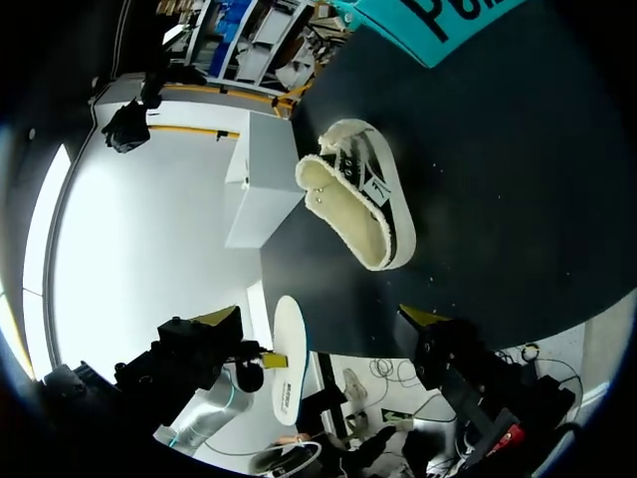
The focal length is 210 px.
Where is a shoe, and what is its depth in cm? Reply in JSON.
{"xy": [350, 181], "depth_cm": 23.5}
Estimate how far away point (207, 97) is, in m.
1.592
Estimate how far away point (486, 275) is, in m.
0.173
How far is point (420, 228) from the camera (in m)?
0.251
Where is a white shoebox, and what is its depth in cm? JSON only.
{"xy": [262, 193], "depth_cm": 45.7}
